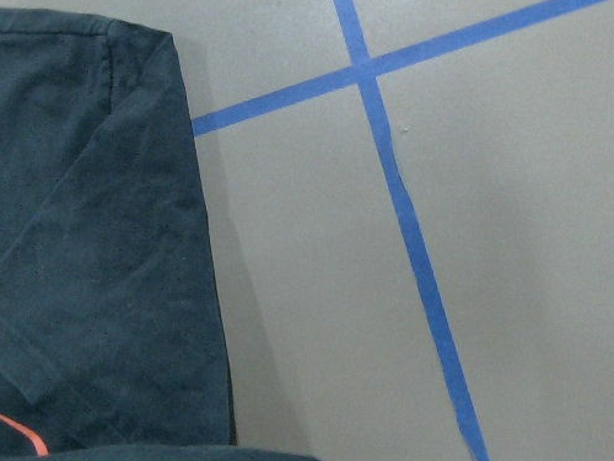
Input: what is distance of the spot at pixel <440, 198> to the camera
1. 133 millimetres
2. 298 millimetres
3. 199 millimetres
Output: 2
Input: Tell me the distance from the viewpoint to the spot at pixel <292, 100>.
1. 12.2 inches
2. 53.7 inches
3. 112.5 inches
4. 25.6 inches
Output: 1
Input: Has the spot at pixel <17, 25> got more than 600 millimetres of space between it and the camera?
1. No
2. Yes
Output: 1
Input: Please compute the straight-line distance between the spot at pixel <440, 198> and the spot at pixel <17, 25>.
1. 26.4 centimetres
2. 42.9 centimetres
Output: 1
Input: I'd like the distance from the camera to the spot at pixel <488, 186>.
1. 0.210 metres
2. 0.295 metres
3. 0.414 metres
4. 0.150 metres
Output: 2
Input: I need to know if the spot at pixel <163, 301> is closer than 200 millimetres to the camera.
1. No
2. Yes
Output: 1
